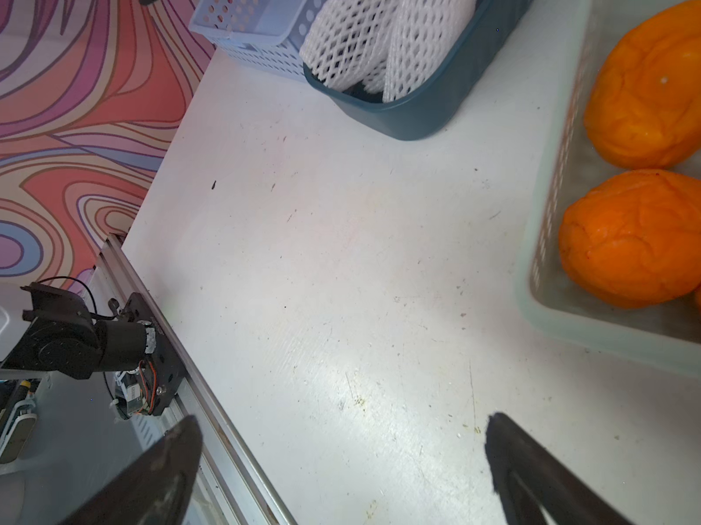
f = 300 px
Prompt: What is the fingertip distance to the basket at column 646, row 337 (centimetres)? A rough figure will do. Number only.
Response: 12

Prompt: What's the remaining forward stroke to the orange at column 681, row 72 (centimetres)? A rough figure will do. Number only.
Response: 12

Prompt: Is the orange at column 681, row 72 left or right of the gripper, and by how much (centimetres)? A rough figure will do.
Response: right: 17

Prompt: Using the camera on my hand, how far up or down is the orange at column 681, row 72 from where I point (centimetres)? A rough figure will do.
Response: up: 10

